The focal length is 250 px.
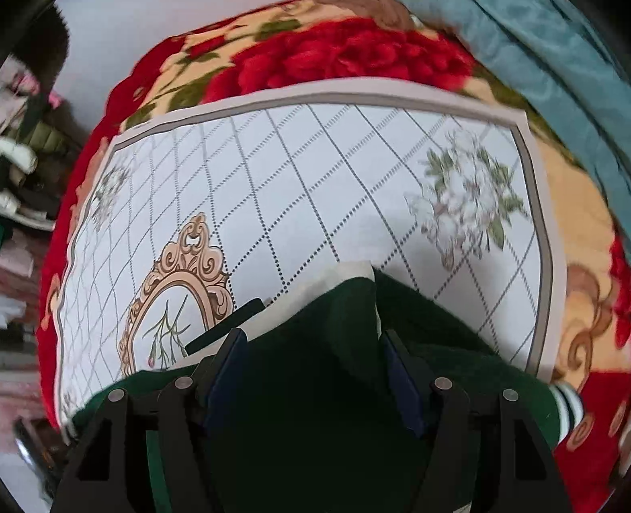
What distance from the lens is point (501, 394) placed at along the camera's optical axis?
0.172ft

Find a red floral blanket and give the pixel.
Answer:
[354, 52]

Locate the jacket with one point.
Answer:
[314,419]

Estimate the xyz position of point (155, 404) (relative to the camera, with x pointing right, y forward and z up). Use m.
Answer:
(-0.051, 0.055, -0.047)

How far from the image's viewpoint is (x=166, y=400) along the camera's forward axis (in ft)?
0.179

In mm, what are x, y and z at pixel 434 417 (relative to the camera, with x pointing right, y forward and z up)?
(35, 54, -47)

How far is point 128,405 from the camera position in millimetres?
50

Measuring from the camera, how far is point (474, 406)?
0.175 feet

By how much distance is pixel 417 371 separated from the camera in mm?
76

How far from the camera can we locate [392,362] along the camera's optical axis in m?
0.093

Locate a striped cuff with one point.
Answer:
[567, 402]

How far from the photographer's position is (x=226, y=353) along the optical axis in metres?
0.088

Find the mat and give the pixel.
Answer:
(314, 177)

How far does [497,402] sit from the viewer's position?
0.168ft
